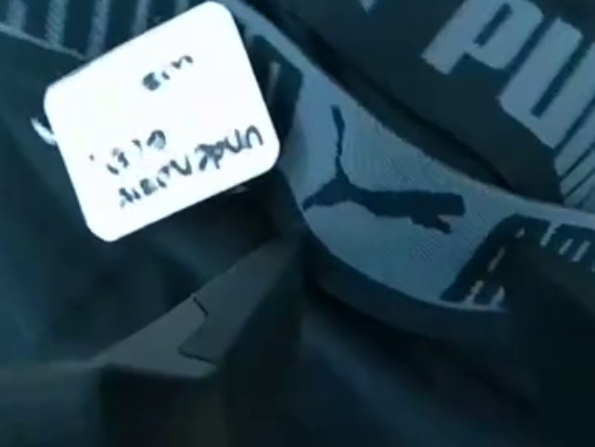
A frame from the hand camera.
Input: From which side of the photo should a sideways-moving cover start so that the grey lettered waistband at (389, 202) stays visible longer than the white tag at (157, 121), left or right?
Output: left
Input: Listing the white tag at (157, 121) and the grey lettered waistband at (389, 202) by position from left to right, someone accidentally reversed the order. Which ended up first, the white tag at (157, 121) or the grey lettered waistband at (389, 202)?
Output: the grey lettered waistband
